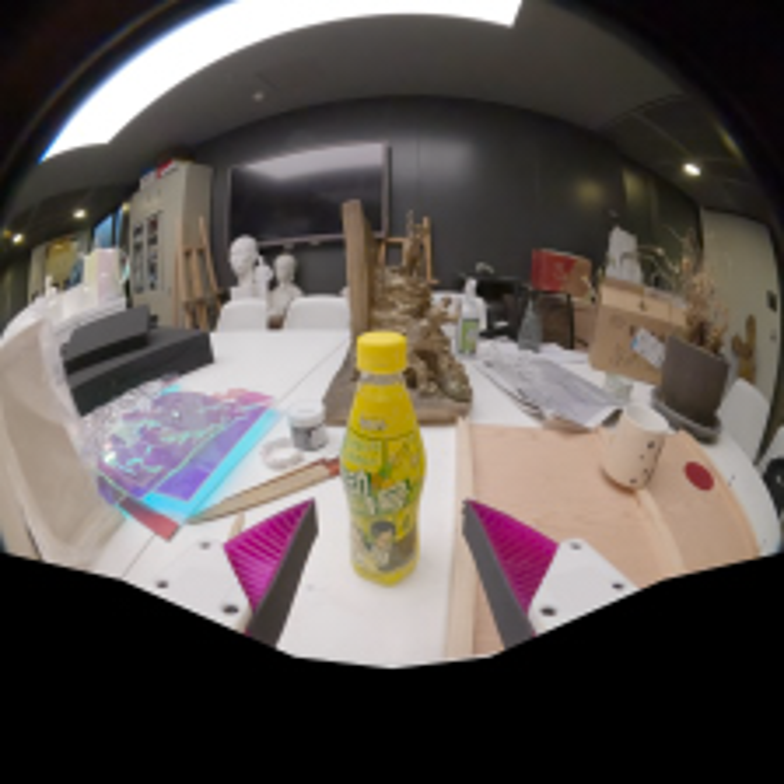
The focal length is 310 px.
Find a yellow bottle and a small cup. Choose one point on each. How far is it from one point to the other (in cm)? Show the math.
Yellow bottle: pixel (383, 456), depth ~ 19.3 cm
Small cup: pixel (631, 449), depth ~ 31.0 cm
Difference across the image ~ 32.9 cm
Depth difference = 31.0 - 19.3 = 11.7 cm
Straight-line distance = sqrt(difference across the image**2 + depth difference**2) = sqrt(32.9**2 + 11.7**2) = 34.9 cm
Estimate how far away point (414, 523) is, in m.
0.234
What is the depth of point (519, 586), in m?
0.081
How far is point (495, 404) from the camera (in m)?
0.608
